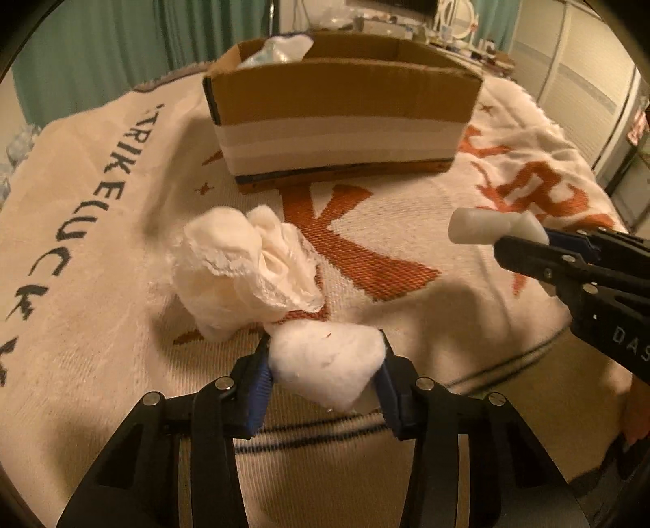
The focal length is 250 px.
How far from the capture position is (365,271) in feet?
0.536

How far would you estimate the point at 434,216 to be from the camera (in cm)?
18.3

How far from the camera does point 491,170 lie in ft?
0.772

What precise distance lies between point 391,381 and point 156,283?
0.162 metres

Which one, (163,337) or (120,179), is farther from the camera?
(120,179)

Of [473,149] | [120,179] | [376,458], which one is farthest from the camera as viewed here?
[473,149]

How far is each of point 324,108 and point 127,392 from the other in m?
0.202

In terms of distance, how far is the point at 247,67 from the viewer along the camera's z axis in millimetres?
108

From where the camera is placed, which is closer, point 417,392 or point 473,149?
point 417,392

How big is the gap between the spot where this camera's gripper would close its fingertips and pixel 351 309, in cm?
3.0

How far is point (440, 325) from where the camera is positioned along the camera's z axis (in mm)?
143

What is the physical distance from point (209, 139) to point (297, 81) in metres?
0.174

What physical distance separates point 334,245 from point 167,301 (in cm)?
12.4

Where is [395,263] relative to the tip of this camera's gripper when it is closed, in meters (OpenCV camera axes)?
(0.049, -0.041, 0.034)

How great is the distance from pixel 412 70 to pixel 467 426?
0.646 feet

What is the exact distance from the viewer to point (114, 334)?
0.361 feet

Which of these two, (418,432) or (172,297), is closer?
(418,432)

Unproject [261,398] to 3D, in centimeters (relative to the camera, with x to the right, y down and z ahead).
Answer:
(-2.1, 4.4, 7.9)

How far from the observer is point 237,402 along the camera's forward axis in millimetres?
70

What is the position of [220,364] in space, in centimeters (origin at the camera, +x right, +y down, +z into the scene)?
(-6.0, 5.3, 13.2)

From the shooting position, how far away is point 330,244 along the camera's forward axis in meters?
0.176

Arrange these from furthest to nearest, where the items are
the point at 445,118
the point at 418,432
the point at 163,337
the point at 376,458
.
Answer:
the point at 445,118, the point at 163,337, the point at 376,458, the point at 418,432

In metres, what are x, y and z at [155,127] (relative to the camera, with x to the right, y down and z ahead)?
(-0.243, -0.212, 0.259)

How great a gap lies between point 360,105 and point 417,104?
4.5 cm

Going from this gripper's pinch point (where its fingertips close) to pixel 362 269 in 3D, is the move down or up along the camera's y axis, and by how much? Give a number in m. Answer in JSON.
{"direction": "up", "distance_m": 0.037}

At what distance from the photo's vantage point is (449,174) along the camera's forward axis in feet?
0.695

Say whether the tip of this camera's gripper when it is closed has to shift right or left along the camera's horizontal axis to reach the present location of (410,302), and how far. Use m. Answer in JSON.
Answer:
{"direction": "right", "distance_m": 0.056}
